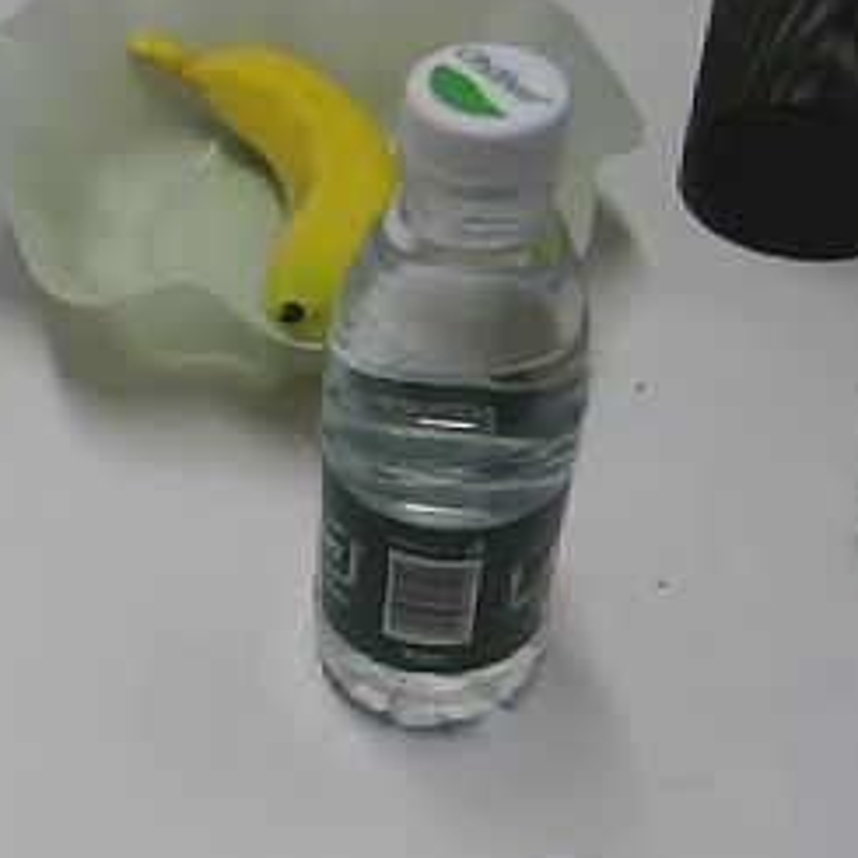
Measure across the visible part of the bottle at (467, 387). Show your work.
True span ≈ 5.5 cm
Opposite edges: (328, 374), (586, 399)
Apparent span = √((586 − 328)² + (399 − 374)²) = 259 px
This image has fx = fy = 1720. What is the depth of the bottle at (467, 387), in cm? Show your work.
Distance from the camera = focal length × true span / apparent span = 1720 × 5.5 / 259 = 36.5 cm
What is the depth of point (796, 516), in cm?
47.8
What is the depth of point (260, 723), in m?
0.437
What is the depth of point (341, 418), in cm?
37.1
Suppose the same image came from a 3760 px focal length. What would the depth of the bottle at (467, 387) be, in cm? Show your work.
Distance from the camera = focal length × true span / apparent span = 3760 × 5.5 / 259 = 79.8 cm
